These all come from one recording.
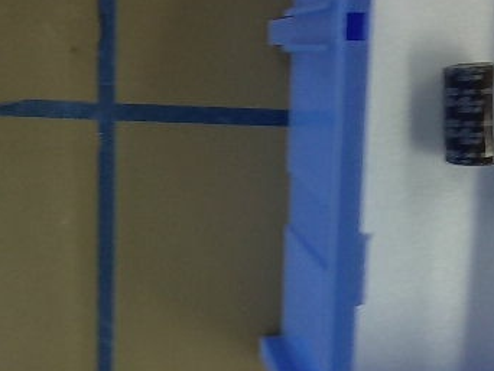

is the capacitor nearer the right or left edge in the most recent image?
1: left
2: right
2
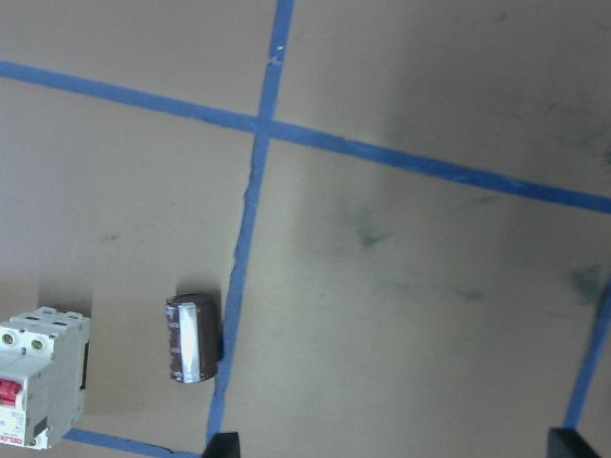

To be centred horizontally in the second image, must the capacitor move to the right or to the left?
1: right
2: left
1
